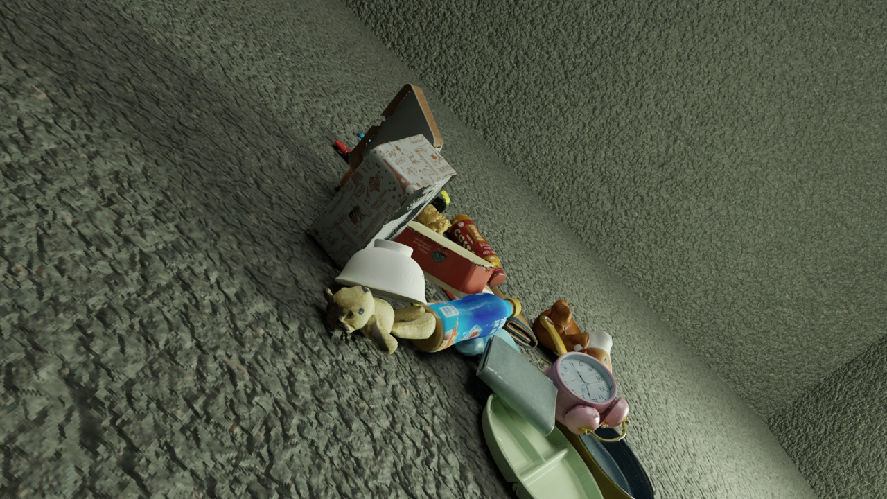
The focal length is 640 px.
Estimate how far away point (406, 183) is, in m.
1.13
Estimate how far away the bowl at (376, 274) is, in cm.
79.7
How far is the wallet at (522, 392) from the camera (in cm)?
90.2
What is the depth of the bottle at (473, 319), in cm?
91.0
